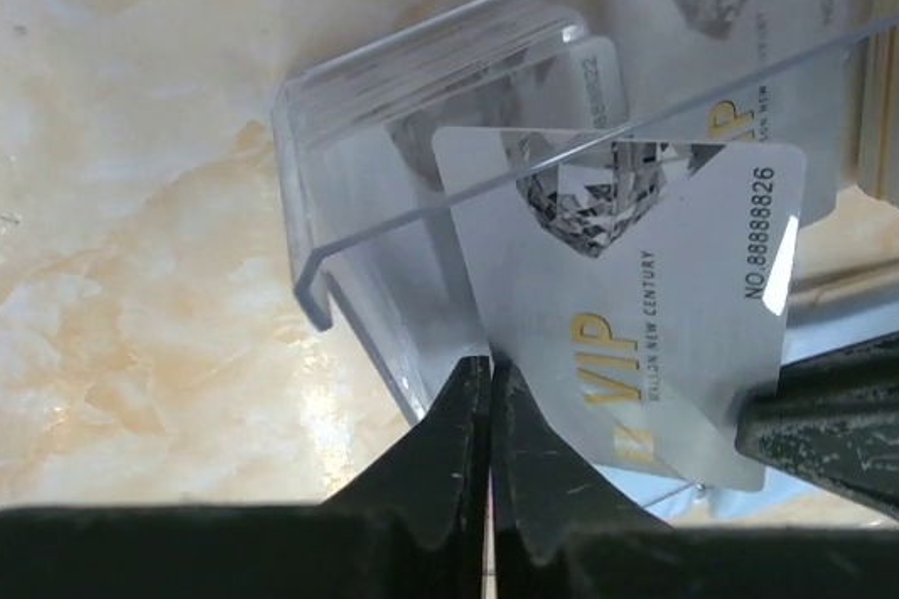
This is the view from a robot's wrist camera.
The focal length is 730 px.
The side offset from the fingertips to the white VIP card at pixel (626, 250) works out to 22 mm to the right.
